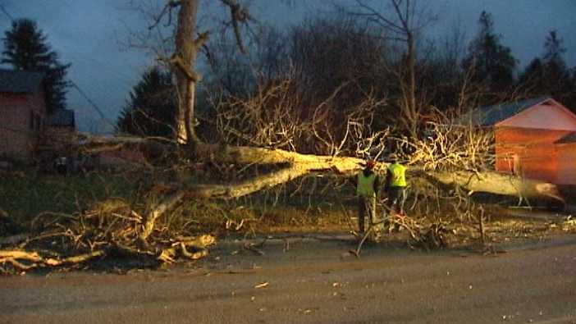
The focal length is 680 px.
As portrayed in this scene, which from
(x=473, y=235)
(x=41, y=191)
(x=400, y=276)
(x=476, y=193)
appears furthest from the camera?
(x=476, y=193)

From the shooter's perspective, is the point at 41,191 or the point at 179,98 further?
the point at 41,191

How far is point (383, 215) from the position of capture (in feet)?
47.2

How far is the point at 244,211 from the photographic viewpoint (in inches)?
654

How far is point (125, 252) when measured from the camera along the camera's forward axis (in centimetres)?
1134

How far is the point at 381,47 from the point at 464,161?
41.4 ft

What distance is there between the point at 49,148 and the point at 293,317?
8934 mm

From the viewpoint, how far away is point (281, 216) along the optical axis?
17266mm

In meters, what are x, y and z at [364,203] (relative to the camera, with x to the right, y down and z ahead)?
(1.60, 0.87, 14.23)

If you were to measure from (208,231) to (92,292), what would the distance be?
616 centimetres

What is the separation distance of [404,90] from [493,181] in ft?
25.3

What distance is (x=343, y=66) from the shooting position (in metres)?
33.0

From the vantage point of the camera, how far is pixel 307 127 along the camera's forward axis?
624 inches

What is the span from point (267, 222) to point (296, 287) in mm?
7528

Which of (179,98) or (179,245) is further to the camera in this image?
(179,98)

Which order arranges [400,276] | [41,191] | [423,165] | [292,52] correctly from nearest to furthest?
[400,276] < [423,165] < [41,191] < [292,52]

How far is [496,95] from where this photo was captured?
2806cm

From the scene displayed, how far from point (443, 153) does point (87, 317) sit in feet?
36.1

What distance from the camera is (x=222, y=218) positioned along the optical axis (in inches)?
621

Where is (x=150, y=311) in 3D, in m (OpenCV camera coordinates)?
(-1.56, 1.70, 7.75)

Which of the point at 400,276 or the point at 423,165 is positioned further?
the point at 423,165

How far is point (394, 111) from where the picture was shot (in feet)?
85.7

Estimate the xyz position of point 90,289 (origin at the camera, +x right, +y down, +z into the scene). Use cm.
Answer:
(-262, 170, 907)
